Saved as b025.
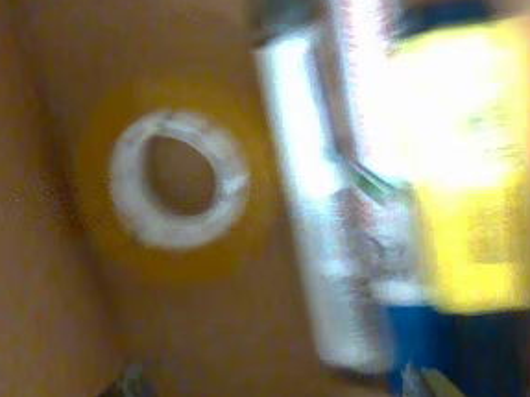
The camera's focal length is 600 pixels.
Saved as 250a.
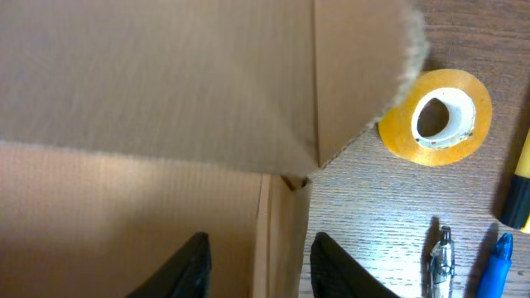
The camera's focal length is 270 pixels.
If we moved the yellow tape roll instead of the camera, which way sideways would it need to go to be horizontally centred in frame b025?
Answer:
right
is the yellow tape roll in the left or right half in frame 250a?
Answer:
right
